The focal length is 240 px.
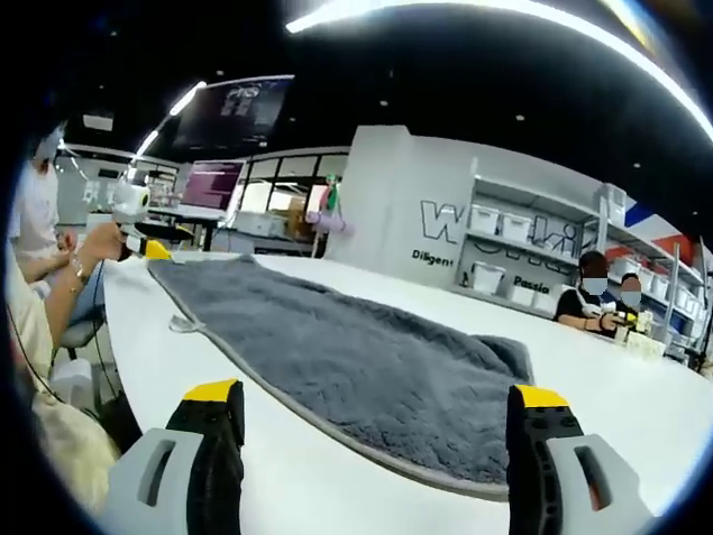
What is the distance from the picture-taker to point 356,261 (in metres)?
3.063

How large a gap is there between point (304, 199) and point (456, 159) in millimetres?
2832

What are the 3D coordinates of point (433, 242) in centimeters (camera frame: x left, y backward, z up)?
(-93.4, -276.9, 30.6)

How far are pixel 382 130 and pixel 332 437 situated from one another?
348.2 centimetres

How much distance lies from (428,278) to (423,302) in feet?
7.278

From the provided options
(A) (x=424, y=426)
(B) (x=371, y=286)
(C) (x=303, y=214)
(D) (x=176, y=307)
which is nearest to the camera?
(A) (x=424, y=426)

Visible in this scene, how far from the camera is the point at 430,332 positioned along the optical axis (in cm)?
32.4

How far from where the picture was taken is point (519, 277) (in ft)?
7.536

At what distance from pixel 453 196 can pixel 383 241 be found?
1047 millimetres

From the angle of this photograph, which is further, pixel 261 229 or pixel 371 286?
pixel 261 229

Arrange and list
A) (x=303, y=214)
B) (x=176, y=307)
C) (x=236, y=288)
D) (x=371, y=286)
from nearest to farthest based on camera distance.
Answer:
(x=176, y=307) < (x=236, y=288) < (x=371, y=286) < (x=303, y=214)

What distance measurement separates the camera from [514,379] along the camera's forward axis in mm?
218

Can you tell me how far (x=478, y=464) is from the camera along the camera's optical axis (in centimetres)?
9.5

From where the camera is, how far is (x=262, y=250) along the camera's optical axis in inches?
95.85

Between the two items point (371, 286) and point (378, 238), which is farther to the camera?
point (378, 238)

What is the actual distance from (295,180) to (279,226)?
200.4 cm

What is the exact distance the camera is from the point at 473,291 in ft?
6.662

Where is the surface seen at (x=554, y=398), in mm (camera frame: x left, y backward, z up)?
(-86, -65, -57)

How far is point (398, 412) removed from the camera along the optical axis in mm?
154

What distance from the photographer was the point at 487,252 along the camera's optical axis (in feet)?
8.111

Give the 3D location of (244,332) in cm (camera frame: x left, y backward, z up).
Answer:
(12.3, -23.2, -6.9)

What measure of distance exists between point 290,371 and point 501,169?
317.5cm

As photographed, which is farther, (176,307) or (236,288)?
(236,288)
